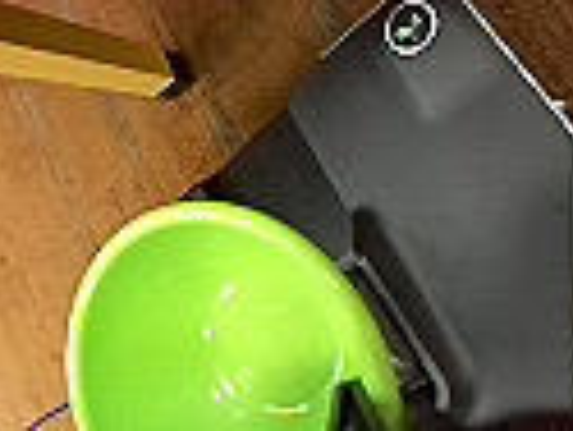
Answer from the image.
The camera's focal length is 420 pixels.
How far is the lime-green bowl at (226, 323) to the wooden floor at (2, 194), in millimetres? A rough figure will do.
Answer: 1633 mm
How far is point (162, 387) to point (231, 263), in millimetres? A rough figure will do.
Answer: 54 mm
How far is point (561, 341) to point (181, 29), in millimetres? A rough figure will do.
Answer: 916 mm
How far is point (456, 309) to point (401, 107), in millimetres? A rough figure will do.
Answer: 216 mm
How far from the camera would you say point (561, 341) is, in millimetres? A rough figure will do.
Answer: 358 mm
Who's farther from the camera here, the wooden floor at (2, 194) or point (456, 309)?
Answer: The wooden floor at (2, 194)
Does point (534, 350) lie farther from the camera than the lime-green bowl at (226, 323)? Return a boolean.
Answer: True
